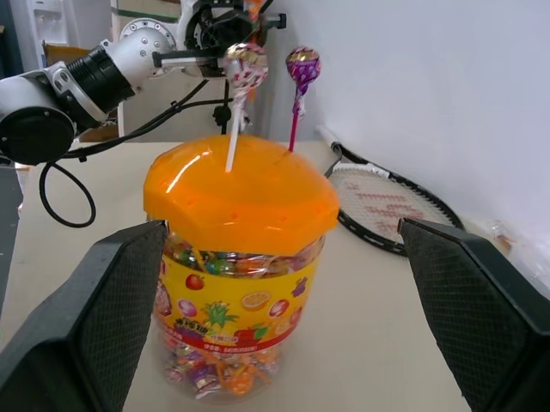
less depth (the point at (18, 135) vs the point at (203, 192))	the point at (203, 192)
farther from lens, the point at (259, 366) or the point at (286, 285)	the point at (259, 366)
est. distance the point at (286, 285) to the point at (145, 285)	7.0 in
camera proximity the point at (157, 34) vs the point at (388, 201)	the point at (157, 34)
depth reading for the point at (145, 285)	3.3 in
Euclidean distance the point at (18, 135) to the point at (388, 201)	25.4 in
